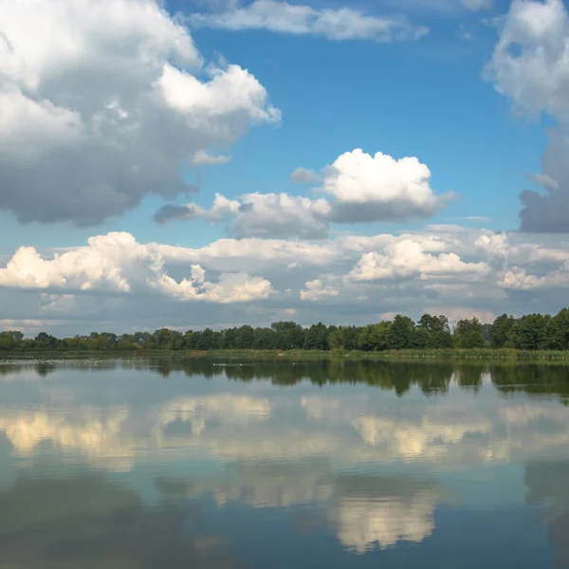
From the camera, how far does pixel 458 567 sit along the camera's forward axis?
1352cm

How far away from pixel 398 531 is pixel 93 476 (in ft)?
34.8

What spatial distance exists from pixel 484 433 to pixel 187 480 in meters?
15.7

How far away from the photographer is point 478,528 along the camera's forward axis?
629 inches

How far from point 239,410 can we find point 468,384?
28011 mm

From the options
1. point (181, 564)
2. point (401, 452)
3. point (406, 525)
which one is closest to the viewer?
point (181, 564)

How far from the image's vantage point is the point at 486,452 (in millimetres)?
25750

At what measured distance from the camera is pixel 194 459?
79.3ft

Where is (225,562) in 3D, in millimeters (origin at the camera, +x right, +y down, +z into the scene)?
(-1228, 5765, 13828)

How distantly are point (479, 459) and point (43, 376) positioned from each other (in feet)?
212

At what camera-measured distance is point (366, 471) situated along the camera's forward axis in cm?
2186

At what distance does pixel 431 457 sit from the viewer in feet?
80.7

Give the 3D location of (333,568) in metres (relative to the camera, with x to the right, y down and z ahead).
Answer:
(0.98, 5.72, 13.44)

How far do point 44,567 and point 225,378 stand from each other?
59.7 m

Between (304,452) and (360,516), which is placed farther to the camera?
(304,452)

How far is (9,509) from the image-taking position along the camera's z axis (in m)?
17.7

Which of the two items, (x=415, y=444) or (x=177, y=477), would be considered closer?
(x=177, y=477)

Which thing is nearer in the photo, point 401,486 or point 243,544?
point 243,544

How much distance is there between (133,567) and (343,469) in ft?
32.8

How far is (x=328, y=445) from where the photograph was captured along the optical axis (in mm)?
27141

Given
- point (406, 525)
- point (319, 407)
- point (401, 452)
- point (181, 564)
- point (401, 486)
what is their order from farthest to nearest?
point (319, 407) → point (401, 452) → point (401, 486) → point (406, 525) → point (181, 564)

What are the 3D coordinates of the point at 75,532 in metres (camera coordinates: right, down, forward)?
(-4.92, 5.83, 15.70)

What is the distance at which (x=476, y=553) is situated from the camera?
14344 millimetres
